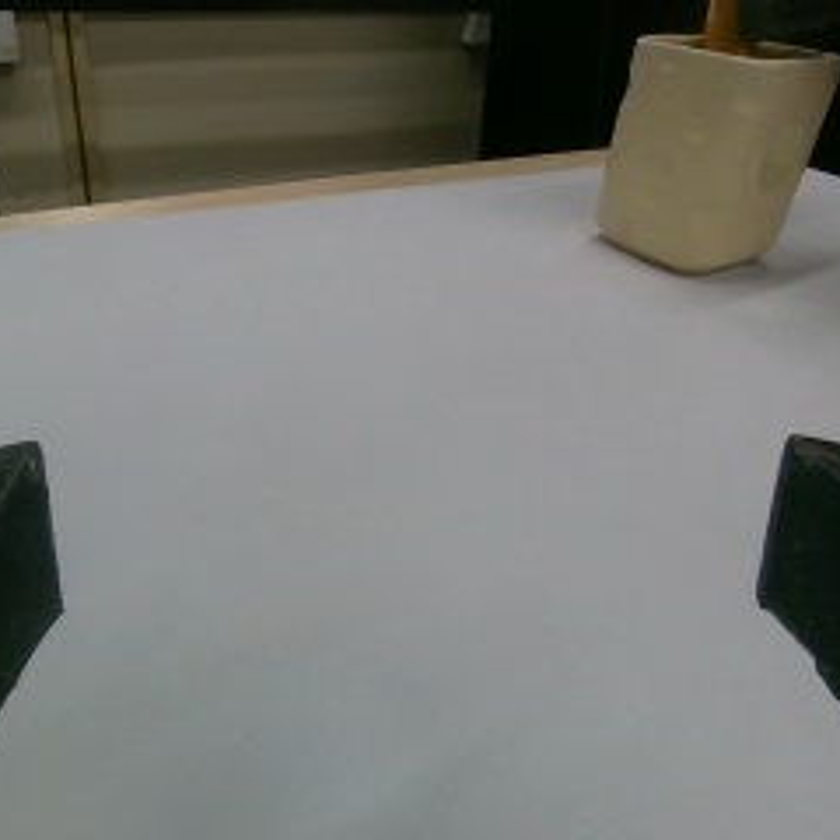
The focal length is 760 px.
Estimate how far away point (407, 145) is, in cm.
182.4
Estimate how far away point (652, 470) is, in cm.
25.9
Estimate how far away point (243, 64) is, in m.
1.522
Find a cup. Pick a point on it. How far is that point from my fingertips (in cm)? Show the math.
Where the fingertips would meet: pixel (402, 464), depth ≈ 11.2 cm
Cup: pixel (722, 113), depth ≈ 36.0 cm
Forward = object depth - fingertip depth = 36.0 - 11.2 = 24.8 cm
Right of the fingertips ≈ 17.7 cm
Down from the fingertips ≈ -15.3 cm
Distance = √(forward² + right² + down²) = √(24.8² + 17.7² + (-15.3)²) = 34.1 cm
